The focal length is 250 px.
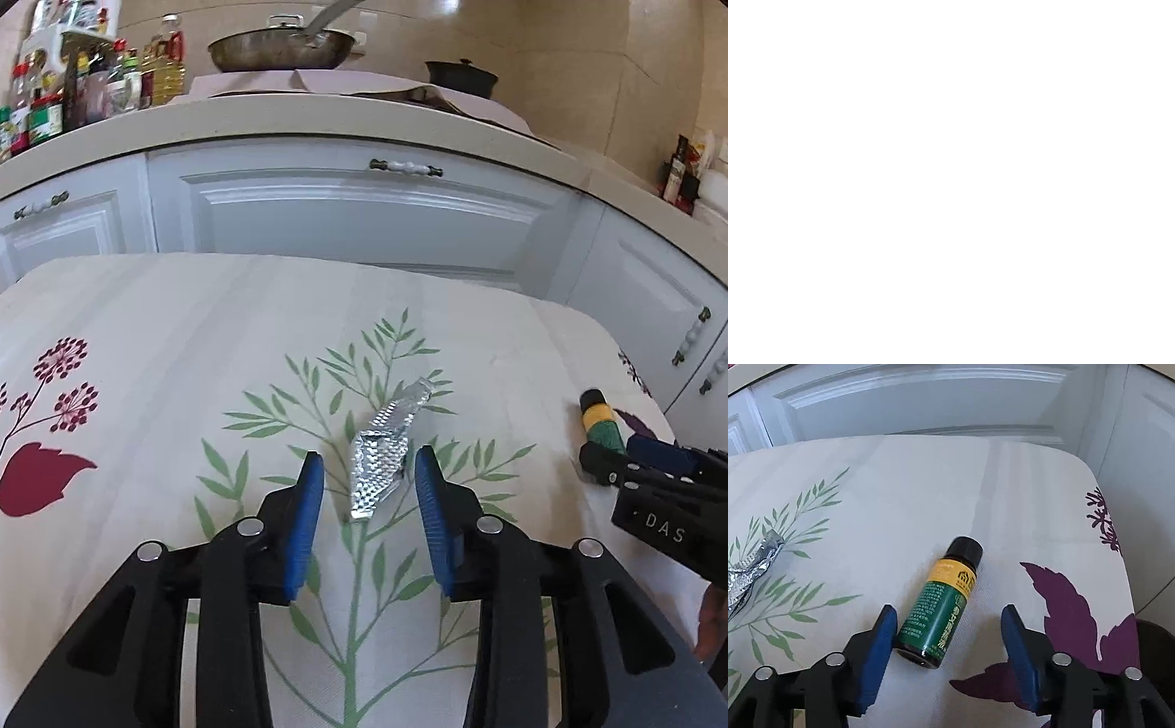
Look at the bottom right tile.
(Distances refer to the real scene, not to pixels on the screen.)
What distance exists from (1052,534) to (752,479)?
351 millimetres

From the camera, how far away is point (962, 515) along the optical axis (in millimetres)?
178

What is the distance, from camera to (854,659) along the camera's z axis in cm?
7.8

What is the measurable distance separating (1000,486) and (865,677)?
17.1 centimetres

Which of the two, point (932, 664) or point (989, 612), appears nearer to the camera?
point (932, 664)

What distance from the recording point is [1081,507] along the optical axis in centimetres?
18.1

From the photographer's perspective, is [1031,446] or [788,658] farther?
[1031,446]

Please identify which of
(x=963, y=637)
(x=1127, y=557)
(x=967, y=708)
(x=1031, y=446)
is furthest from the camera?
(x=1127, y=557)

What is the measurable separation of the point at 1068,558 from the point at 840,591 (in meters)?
0.143

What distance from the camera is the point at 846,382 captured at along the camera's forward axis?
1.283 ft

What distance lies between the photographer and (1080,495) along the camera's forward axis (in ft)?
0.627

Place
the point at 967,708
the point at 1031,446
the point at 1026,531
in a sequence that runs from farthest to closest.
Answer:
the point at 1031,446, the point at 1026,531, the point at 967,708

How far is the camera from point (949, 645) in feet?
0.360

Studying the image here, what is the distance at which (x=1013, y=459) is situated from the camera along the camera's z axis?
227 millimetres

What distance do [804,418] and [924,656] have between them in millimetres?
558

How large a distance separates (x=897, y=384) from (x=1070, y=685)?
1.718ft

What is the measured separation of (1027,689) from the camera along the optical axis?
0.244 ft

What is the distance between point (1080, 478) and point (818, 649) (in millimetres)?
247

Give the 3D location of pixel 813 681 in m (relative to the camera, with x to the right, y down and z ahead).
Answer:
(-0.043, 0.042, 0.061)

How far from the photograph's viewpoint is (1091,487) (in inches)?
7.85

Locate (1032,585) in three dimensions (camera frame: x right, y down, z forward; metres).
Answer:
(0.046, 0.022, 0.138)

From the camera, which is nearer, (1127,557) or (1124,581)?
(1124,581)

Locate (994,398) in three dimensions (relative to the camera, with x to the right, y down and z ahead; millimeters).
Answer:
(90, -311, 461)
